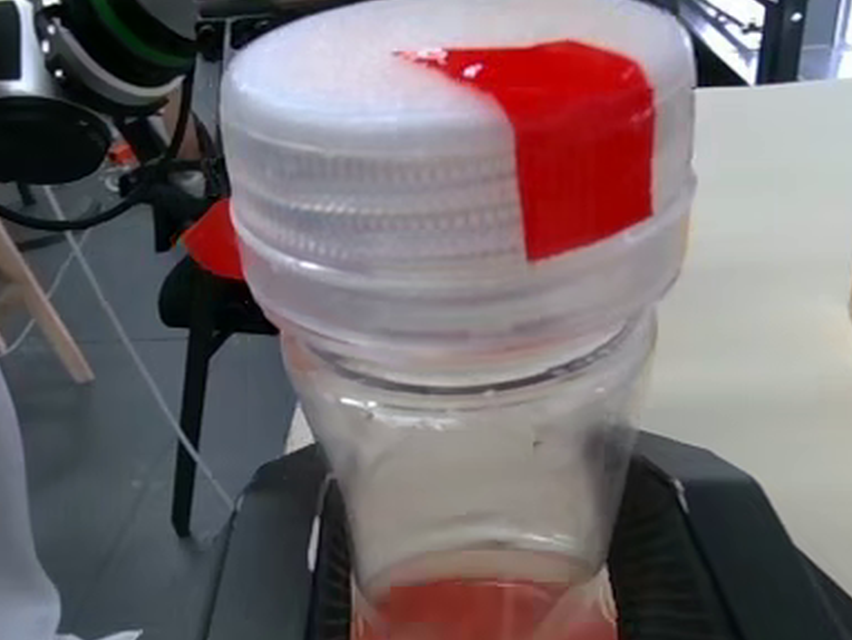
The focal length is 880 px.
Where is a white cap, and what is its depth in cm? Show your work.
Pixel: (378, 212)
Opposite edges: (236, 195), (691, 148)
Span in the image = sqrt((691 - 236)^2 + (195 - 148)^2) = 457 px
Actual span ≈ 3.3 cm
Depth = focal length * actual span / span in the image = 880 * 3.3 / 457 = 6.4 cm
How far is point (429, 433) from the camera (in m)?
0.073
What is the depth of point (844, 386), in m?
0.342
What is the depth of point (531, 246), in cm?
5.9
